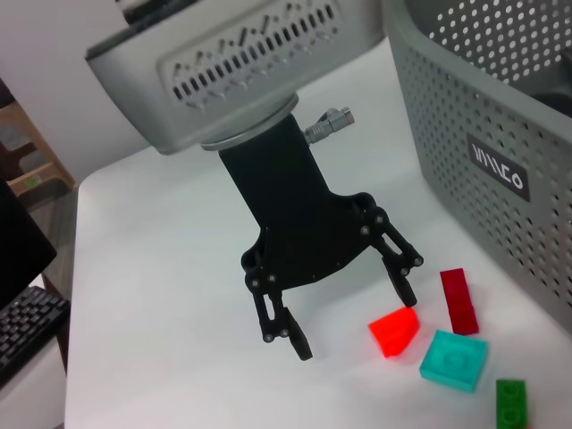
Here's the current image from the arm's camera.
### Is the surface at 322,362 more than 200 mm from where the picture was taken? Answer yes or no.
yes

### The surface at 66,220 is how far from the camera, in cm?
225.3 cm

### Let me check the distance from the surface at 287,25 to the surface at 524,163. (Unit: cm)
14.0 cm

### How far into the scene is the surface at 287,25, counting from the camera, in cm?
20.7 cm

